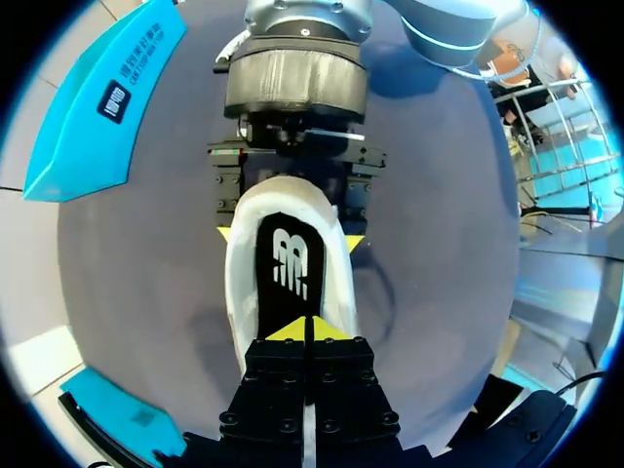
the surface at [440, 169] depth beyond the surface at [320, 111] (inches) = 6.0
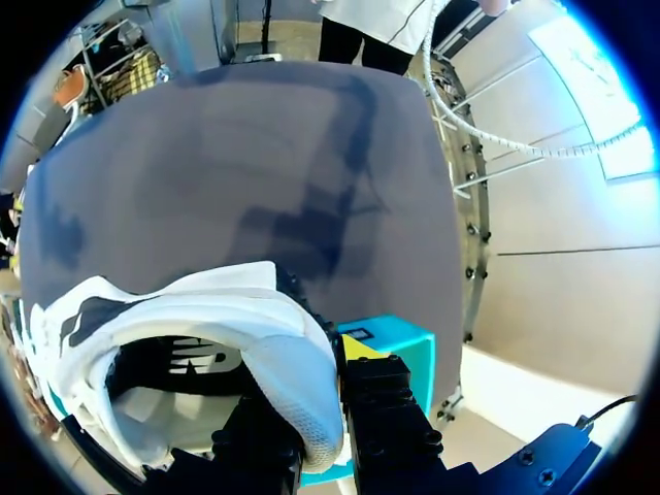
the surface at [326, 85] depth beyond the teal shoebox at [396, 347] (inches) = 5.5
